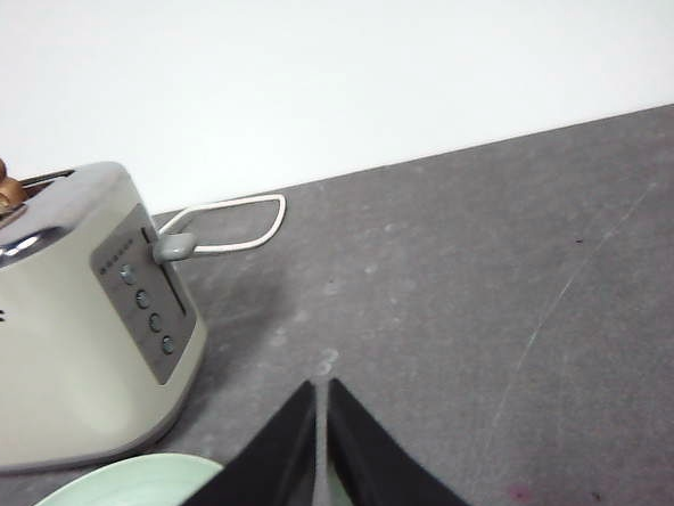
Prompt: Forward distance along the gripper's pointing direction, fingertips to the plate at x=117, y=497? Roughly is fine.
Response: 16 cm

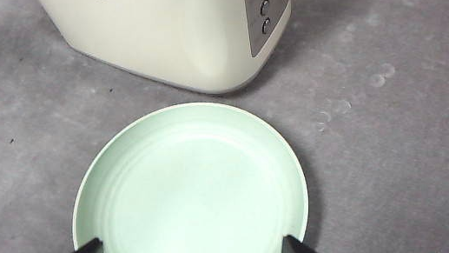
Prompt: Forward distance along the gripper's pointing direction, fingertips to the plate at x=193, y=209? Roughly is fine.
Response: 20 cm

